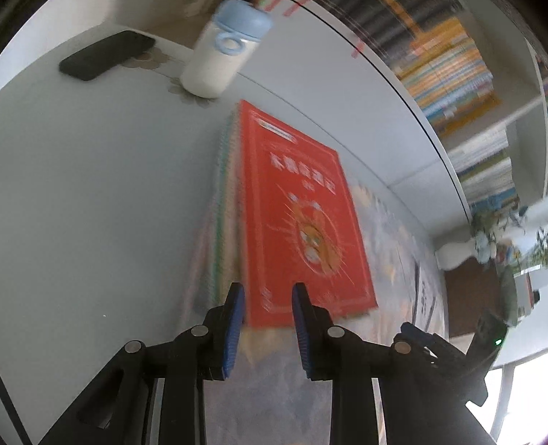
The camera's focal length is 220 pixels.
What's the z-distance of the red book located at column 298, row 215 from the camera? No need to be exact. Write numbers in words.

Nineteen centimetres

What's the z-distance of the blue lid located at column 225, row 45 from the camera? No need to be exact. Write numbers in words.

Seventeen centimetres

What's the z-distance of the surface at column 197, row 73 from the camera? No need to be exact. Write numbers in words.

Twenty-one centimetres

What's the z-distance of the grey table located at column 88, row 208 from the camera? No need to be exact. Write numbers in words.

Twelve centimetres

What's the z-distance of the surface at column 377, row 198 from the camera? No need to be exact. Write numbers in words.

Forty-three centimetres

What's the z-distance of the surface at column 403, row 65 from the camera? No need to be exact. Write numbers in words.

Twenty-nine centimetres

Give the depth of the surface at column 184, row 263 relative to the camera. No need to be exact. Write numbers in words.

Sixteen centimetres

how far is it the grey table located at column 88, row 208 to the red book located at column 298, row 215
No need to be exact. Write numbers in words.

Seventeen centimetres

